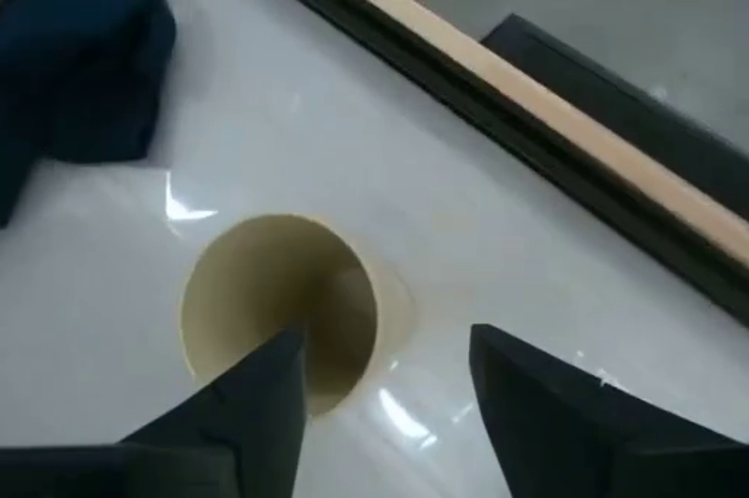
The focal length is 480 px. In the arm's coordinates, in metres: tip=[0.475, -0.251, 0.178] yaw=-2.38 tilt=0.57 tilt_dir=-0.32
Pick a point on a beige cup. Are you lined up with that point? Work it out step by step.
Beige cup: pixel (279, 277)
Going straight down, the gripper lands at: (465, 335)
Gap right in the picture ≈ -0.084 m
Gap up in the picture ≈ 0.029 m
Picture right, in the arm's axes = (cos(yaw), sin(yaw)) = (cos(-2.38), sin(-2.38)) = (-0.724, -0.690)
Picture up, in the arm's axes = (-sin(yaw), cos(yaw)) = (0.690, -0.724)
Move = gap right × picture right + gap up × picture up = -0.084 × (-0.724, -0.690) + 0.029 × (0.690, -0.724) = (0.081, 0.037) m
Target = tip + move = (0.475, -0.251) + (0.081, 0.037) = (0.556, -0.214) m
Length of the move = √(0.081² + 0.037²) = 0.089 m
Lined up (within 0.02 m)? 0.089 ≥ 0.02, so no
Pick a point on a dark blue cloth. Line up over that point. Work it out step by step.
Dark blue cloth: pixel (52, 95)
Going straight down, the gripper lands at: (465, 335)
Gap right in the picture ≈ -0.289 m
Gap up in the picture ≈ 0.173 m
Picture right, in the arm's axes = (cos(yaw), sin(yaw)) = (cos(-2.38), sin(-2.38)) = (-0.724, -0.690)
Picture up, in the arm's axes = (-sin(yaw), cos(yaw)) = (0.690, -0.724)
Move = gap right × picture right + gap up × picture up = -0.289 × (-0.724, -0.690) + 0.173 × (0.690, -0.724) = (0.329, 0.074) m
Target = tip + move = (0.475, -0.251) + (0.329, 0.074) = (0.804, -0.177) m
Length of the move = √(0.329² + 0.074²) = 0.337 m
Already lined up (within 0.02 m)? 0.337 ≥ 0.02, so no
